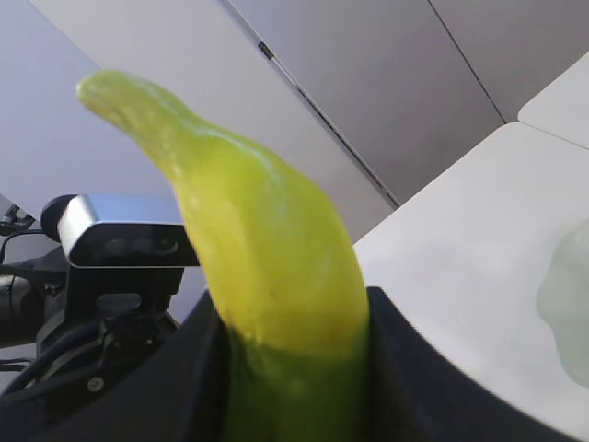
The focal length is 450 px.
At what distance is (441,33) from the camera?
126.0 cm

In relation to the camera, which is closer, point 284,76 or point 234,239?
point 234,239

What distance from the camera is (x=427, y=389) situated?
0.07 m

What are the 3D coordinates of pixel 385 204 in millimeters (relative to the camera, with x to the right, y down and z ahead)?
(272, 4, 1388)

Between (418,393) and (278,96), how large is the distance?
46.56 inches

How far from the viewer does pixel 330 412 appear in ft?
0.29

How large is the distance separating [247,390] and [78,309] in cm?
18.1

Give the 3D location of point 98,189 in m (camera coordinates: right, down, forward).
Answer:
(-0.518, -0.037, 1.190)

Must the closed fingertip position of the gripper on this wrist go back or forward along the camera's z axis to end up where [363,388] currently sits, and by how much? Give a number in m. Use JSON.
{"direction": "back", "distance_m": 0.029}

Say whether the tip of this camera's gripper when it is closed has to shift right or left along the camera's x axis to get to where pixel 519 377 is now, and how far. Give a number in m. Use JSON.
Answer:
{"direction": "right", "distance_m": 0.222}

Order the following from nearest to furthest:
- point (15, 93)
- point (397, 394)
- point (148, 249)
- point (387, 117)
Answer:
point (397, 394)
point (148, 249)
point (15, 93)
point (387, 117)

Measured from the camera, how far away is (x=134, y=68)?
1123 mm

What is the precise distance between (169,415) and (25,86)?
122.4 centimetres

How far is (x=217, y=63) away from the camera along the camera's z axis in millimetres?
1152

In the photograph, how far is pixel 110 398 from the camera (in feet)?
0.23

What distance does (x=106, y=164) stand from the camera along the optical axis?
3.852ft

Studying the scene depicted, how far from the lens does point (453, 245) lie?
2.092 feet

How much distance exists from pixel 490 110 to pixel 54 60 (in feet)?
3.92

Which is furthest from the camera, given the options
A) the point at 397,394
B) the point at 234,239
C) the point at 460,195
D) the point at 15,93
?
the point at 15,93

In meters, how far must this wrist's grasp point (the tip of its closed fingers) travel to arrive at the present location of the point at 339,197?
1.24

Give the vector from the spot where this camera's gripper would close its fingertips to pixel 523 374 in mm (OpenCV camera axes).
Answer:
(226, 144, 331)

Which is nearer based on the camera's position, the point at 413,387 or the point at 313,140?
the point at 413,387

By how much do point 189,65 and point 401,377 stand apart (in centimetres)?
116.8

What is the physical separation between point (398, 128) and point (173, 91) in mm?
639

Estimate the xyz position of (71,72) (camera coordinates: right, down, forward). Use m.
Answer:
(-0.538, -0.313, 1.087)

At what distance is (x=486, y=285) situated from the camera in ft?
1.81
